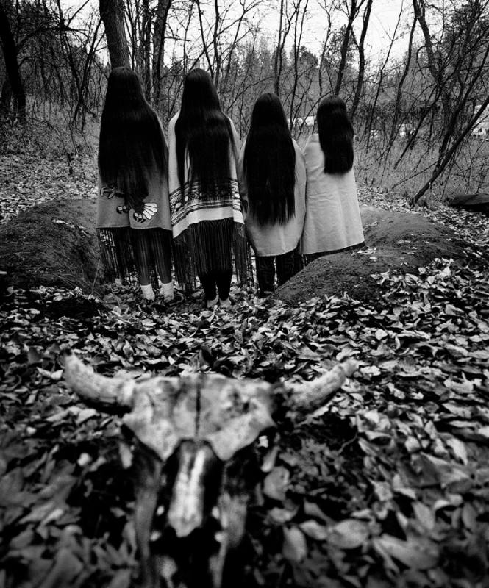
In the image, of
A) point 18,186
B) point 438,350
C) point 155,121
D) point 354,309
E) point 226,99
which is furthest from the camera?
point 226,99

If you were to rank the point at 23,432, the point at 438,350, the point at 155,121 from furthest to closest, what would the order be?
the point at 155,121 > the point at 438,350 > the point at 23,432

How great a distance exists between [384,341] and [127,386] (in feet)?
7.04

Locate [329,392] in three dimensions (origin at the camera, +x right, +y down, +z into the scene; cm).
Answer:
(33, 38, 140)

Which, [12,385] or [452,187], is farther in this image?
[452,187]

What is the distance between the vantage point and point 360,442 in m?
1.73

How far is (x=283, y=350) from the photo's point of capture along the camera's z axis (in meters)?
2.80

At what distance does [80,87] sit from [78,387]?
43.1ft

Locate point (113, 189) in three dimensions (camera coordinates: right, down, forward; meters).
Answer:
(-1.50, -1.20, 4.11)

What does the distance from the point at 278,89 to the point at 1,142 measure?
9126 millimetres

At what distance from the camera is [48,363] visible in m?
2.32

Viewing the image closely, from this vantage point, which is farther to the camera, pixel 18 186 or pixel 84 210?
pixel 18 186

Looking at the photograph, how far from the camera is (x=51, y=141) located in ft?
38.7

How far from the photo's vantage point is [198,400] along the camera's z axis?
1.26 metres

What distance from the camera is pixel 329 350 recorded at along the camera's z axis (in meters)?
2.78

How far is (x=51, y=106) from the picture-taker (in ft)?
46.2

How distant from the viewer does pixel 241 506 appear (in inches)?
45.9

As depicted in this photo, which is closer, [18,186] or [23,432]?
[23,432]

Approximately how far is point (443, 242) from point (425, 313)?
2042 millimetres

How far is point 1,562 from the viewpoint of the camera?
1164 millimetres

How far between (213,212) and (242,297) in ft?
4.64

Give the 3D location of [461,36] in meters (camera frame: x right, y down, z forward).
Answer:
(5.23, -6.22, 8.65)

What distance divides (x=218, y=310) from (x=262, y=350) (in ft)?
4.62
